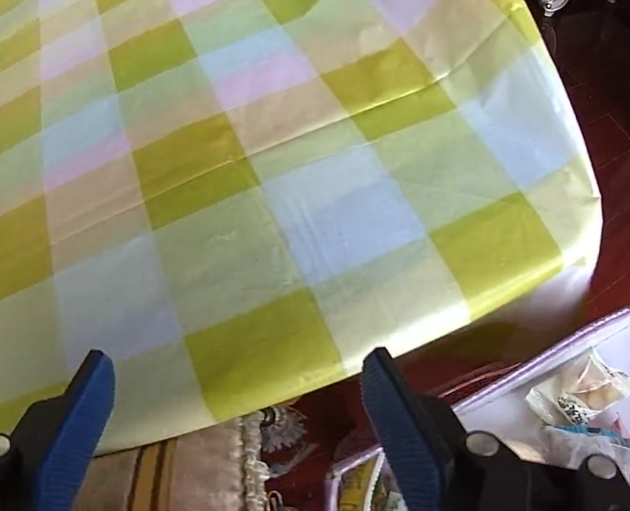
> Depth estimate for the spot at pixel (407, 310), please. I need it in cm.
Roughly 17.7 centimeters from the viewpoint.
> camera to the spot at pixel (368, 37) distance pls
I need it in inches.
Estimated at 9.4 inches.
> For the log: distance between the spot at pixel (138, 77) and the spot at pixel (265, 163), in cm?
Roughly 11.5 centimeters in a straight line.
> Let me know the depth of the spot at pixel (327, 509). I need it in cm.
16.5 centimeters or so.
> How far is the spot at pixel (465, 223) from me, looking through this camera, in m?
It's roughly 0.192 meters from the lens.
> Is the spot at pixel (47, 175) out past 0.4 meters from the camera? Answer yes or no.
no
